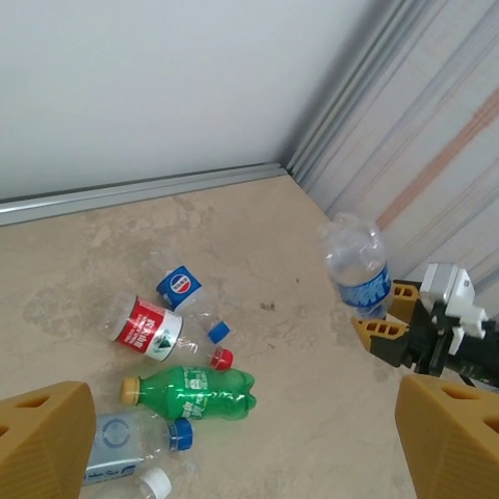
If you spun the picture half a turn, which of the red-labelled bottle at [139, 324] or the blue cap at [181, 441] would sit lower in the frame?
The red-labelled bottle
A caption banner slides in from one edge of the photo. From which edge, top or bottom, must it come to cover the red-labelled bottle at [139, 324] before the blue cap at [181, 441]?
Top
